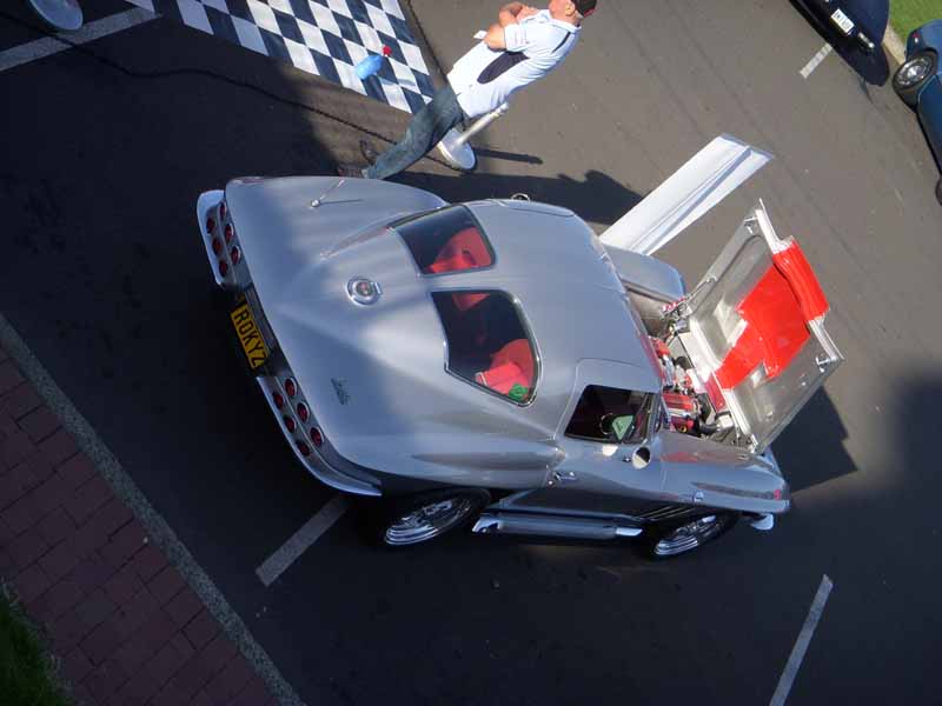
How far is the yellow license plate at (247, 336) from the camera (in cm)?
977.2
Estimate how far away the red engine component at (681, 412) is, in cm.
1207.4
